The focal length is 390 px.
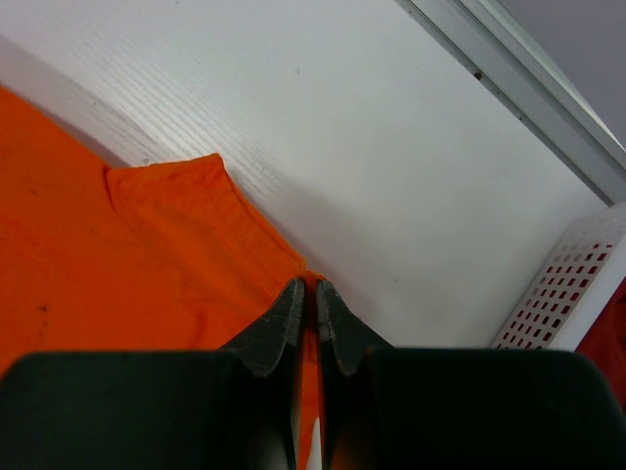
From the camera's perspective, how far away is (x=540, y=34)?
0.962 feet

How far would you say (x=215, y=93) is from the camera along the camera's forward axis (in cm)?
28.4

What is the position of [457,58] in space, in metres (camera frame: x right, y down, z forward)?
(0.123, -0.146, 0.318)

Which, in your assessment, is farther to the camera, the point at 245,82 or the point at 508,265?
the point at 508,265

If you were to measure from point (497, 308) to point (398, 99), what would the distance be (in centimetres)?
19.1

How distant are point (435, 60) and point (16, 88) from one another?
1.016 ft

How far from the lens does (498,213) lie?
0.32m

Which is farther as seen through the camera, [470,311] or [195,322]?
[470,311]

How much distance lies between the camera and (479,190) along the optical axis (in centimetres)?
31.4

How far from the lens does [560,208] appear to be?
1.054 feet

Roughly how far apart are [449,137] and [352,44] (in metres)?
0.10

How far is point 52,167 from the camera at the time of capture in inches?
10.35

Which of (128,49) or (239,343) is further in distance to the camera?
(128,49)

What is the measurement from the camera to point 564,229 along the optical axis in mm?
324

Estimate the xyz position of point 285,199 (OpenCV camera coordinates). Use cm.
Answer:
(-1.9, -2.6, 29.5)

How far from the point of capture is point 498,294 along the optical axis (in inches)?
12.63

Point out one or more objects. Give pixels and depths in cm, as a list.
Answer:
- cloth (117,264): 27.0 cm

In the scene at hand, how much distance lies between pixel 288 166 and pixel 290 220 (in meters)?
0.04
